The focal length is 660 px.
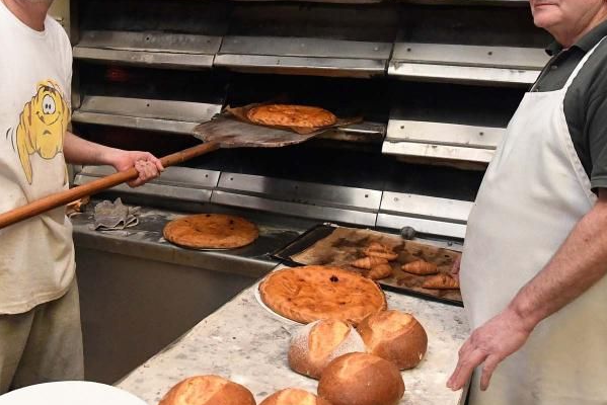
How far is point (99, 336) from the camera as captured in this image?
2705mm

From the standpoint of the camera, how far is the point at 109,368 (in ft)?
8.92

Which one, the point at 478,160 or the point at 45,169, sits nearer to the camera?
the point at 45,169

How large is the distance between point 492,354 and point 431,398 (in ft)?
0.59

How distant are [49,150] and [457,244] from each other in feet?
4.83

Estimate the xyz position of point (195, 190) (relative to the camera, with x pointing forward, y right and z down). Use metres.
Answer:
(2.84, -0.47, -0.05)

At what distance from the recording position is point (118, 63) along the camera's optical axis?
2720 millimetres

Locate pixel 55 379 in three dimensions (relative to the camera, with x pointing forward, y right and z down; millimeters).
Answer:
(2060, -780, 556)

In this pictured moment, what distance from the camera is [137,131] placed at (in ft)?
9.65

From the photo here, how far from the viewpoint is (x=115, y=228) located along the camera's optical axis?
8.67 ft

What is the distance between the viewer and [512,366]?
180 cm

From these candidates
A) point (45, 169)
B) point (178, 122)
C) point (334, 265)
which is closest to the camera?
point (45, 169)

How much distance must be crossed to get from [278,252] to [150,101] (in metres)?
1.00

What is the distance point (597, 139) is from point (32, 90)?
1.43 meters

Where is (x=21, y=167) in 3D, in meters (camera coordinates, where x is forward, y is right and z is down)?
(1.76, -0.78, -0.09)

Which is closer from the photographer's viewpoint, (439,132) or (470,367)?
(470,367)

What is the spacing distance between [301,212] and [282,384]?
4.11 feet

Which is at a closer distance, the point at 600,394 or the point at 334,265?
the point at 600,394

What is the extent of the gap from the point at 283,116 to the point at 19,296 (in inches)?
44.9

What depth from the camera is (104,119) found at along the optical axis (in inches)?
109

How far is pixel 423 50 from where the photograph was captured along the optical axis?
244cm

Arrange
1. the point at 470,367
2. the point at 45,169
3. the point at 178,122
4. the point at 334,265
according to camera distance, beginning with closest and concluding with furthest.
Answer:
the point at 470,367
the point at 45,169
the point at 334,265
the point at 178,122

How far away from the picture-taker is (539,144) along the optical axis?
1675 mm
